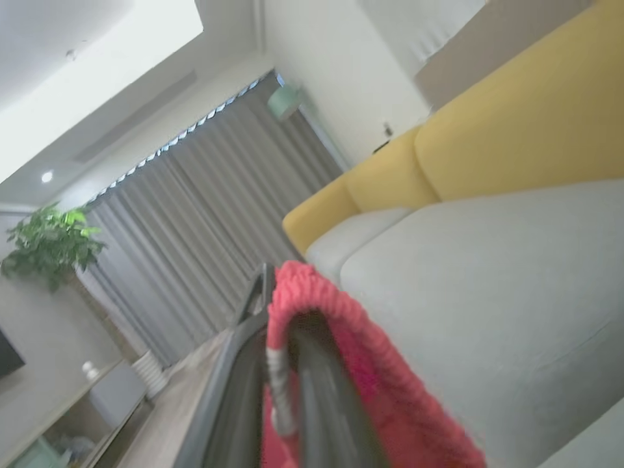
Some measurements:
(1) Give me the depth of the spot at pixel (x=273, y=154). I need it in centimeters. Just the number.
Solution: 348.2
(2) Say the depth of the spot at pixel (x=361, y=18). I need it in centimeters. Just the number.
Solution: 172.1
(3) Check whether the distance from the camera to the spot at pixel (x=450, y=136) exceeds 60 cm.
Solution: yes
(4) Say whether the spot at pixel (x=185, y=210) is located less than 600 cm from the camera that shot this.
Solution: yes
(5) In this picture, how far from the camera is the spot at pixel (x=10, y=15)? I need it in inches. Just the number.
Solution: 59.1
